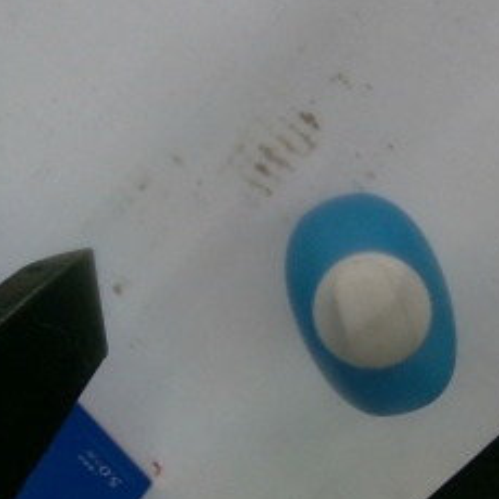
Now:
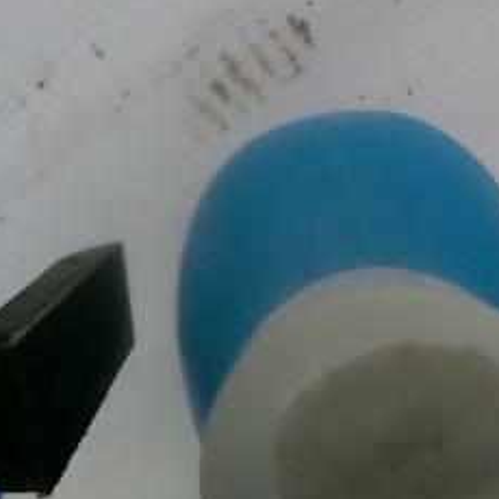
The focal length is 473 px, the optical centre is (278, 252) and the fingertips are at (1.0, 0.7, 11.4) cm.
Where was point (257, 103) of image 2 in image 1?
[288, 172]
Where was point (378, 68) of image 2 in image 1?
[366, 134]
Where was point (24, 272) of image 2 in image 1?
[147, 317]
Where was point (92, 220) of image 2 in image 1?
[189, 272]
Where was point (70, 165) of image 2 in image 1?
[169, 237]
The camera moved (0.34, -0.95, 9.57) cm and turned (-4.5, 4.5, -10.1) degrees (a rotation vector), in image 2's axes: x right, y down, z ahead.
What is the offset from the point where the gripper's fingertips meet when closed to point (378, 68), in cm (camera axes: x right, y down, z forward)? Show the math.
Match in image 1: (366, 134)
Lens distortion: small
With the camera's turn undone = (366, 134) rotated by (4.5, -4.5, 10.1) degrees = (352, 110)
Shift in y = 110 − 68 = 42 px
Pixels from centre = 110 − 252 = -142 px
Depth = (focal length × move down − pixels from centre × move ahead) / shift = (473 × (-0.95) − (-142) × 9.57) / 42 = (-449.35 − (-1358.94)) / 42 = 909.59 / 42 = 21.7 cm
Right of the camera = (x − centre x) × depth / focal length = (378 − 278) × 21.7 / 473 = 4.6 cm
Down from the camera = (y − centre y) × depth / focal length = (68 − 252) × 21.7 / 473 = -8.4 cm
From the fingertips = (right, down, depth) − fingertips = (4.6, -8.4, 21.7) − (1.0, 0.7, 11.4) = (3.6, -9.1, 10.3) cm
Would the fingertips close on that exact spot? no
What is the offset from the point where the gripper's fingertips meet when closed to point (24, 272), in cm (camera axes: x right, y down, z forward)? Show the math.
Match in image 1: (147, 317)
Lens distortion: small
With the camera's turn undone = (147, 317) rotated by (4.5, -4.5, 10.1) degrees = (101, 253)
Shift in x = 101 − 24 = 77 px
Pixels from centre = 101 − 278 = -177 px
Depth = (focal length × move right − pixels from centre × move ahead) / shift = (473 × 0.34 − (-177) × 9.57) / 77 = (160.82 − (-1693.89)) / 77 = 1854.71 / 77 = 24.1 cm
Right of the camera = (x − centre x) × depth / focal length = (24 − 278) × 24.1 / 473 = -12.9 cm
Down from the camera = (y − centre y) × depth / focal length = (272 − 252) × 24.1 / 473 = 1.0 cm
From the fingertips = (right, down, depth) − fingertips = (-12.9, 1.0, 24.1) − (1.0, 0.7, 11.4) = (-13.9, 0.3, 12.7) cm
Would the fingertips close on that exact spot? no
